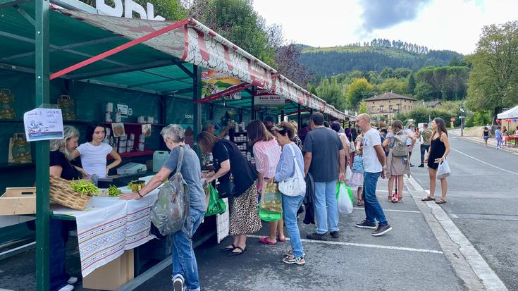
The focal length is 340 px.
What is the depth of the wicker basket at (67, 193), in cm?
301.6
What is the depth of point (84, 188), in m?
3.18
